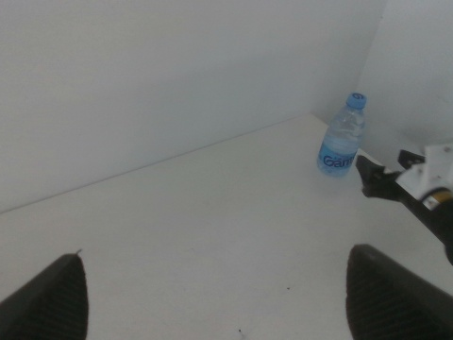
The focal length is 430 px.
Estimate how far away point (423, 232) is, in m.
0.713
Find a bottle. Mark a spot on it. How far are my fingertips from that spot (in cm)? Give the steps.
Where the fingertips would meet: pixel (217, 281), depth: about 11.9 cm
Bottle: pixel (343, 137), depth: about 76.0 cm
Forward = object depth - fingertip depth = 76.0 - 11.9 = 64.1 cm
Right of the fingertips: about 24.3 cm
Down from the fingertips: about -8.9 cm
Total distance = sqrt(forward^2 + right^2 + down^2) = sqrt(64.1^2 + 24.3^2 + (-8.9)^2) = 69.1 cm
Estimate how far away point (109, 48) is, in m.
0.623
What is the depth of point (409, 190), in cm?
58.4
